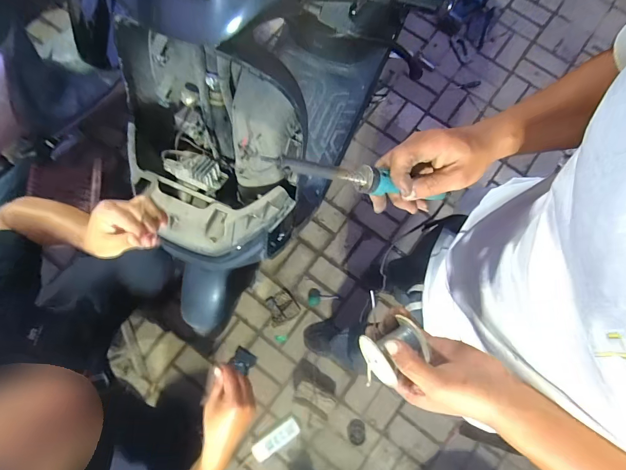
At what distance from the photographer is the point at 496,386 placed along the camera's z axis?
300 mm

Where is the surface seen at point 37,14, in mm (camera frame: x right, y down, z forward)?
(-1205, -963, 1468)

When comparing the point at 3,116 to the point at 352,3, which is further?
the point at 3,116

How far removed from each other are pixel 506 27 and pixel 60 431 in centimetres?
196.3

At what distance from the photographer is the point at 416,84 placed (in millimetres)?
1420

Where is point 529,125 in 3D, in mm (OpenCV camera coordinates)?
(231, -117, 357)

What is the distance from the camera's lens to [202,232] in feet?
2.088

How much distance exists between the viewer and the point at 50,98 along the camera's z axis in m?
1.080

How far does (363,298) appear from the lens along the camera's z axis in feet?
4.194

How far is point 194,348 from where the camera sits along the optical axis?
4.185ft

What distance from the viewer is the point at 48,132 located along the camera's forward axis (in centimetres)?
112.9

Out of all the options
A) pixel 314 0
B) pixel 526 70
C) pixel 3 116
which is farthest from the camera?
pixel 526 70

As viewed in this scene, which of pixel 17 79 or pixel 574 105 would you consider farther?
pixel 17 79

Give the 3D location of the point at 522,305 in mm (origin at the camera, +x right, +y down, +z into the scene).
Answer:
(210, 71, 337)

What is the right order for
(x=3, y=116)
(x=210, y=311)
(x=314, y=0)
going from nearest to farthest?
(x=314, y=0), (x=210, y=311), (x=3, y=116)

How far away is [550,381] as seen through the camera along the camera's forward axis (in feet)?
0.993

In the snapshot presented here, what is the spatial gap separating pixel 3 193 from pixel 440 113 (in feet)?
5.385

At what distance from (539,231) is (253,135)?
0.427 m

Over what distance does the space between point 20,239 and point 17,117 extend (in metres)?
0.736

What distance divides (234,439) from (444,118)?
4.560 ft

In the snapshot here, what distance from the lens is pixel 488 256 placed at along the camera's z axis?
378 mm

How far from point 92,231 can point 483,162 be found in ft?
1.739
